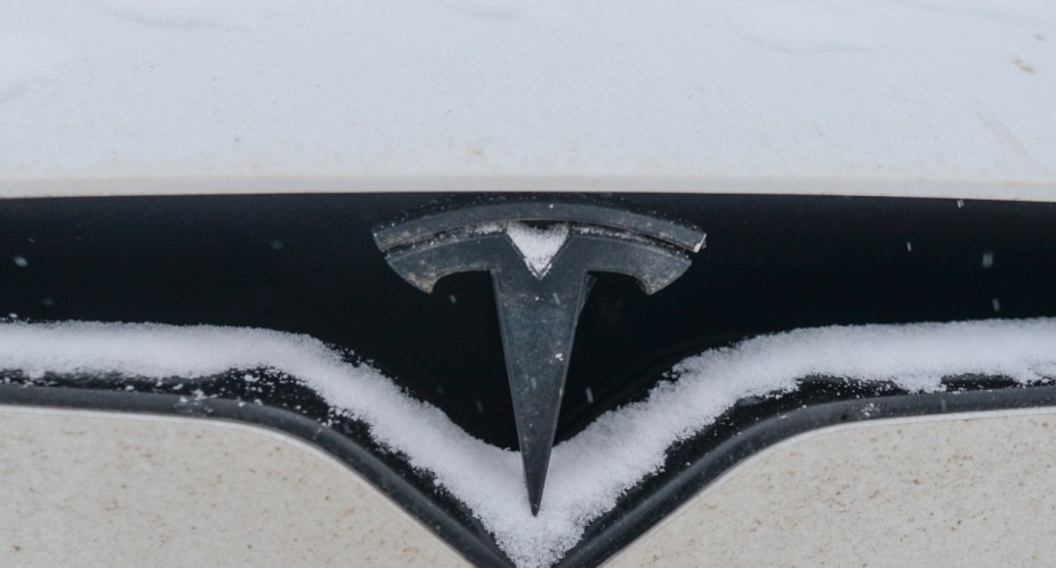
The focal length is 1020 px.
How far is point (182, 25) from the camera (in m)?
0.292
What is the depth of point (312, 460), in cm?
27.4
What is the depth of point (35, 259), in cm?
27.4
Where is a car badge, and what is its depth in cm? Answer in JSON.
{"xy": [538, 286], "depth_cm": 26.8}
